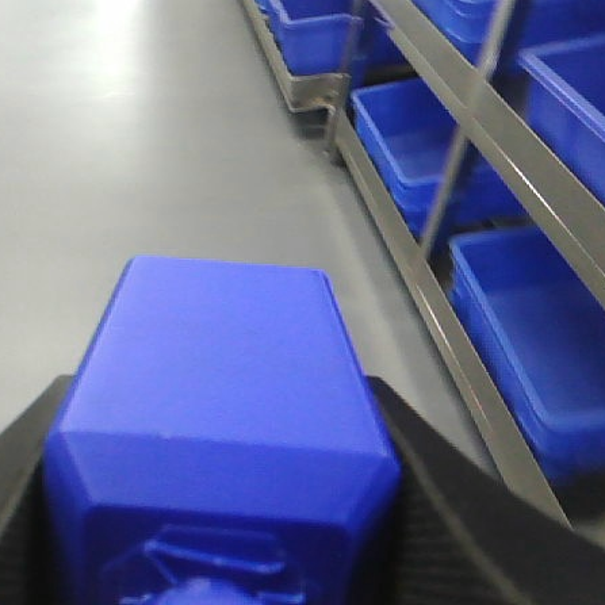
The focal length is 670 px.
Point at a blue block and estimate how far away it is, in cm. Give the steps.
Pixel: (217, 450)
Endpoints: (52, 431), (385, 431)
Span in the image = 385 − 52 = 333 px
Real span ≈ 4.6 cm
Depth = focal length × real span ÷ span in the image = 670 × 4.6 ÷ 333 = 9.3 cm
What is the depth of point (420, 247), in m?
1.42
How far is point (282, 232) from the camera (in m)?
1.75
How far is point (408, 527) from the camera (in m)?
0.09
